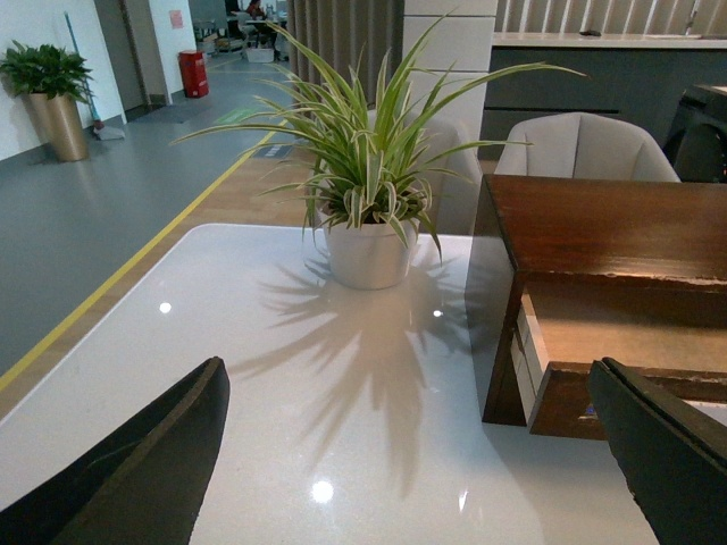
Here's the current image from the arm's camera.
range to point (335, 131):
64.6 centimeters.
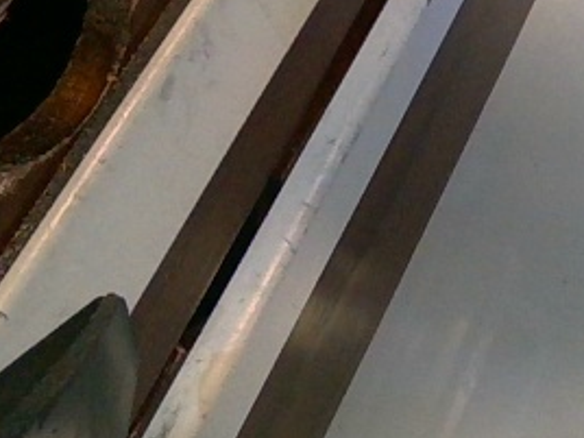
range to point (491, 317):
28.6 centimeters.
